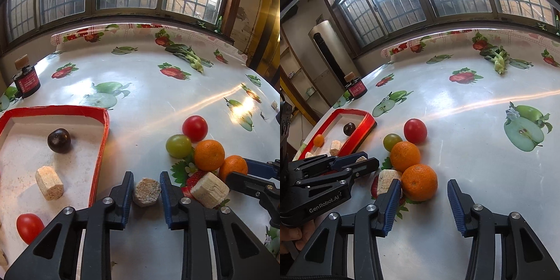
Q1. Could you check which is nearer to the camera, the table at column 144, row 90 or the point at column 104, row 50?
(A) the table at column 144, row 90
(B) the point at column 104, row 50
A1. (A) the table at column 144, row 90

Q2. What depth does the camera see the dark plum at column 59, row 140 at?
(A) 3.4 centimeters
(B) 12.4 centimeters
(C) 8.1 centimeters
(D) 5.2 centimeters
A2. (B) 12.4 centimeters

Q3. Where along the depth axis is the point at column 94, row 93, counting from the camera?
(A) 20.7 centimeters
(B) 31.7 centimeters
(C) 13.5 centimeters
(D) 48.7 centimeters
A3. (A) 20.7 centimeters

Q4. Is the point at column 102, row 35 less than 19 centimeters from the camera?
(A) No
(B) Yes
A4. (A) No

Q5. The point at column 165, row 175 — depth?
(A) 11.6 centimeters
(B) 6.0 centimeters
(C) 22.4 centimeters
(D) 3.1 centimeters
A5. (A) 11.6 centimeters

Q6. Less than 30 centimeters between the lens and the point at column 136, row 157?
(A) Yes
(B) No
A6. (A) Yes

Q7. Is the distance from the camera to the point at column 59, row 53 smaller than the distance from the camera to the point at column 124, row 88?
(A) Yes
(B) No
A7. (B) No

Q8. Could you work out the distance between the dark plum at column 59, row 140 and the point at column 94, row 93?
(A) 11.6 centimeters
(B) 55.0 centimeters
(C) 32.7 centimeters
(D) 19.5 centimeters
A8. (A) 11.6 centimeters

